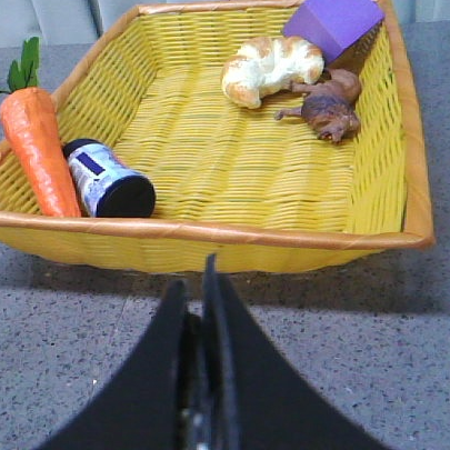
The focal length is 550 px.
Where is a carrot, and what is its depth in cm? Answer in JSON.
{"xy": [27, 111], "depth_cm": 39.2}
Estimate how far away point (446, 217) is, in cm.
37.8
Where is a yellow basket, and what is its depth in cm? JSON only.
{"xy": [253, 191], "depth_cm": 41.9}
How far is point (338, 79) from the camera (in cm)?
49.5
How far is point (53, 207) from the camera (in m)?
0.357
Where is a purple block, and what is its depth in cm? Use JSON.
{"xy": [332, 19], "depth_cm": 50.5}
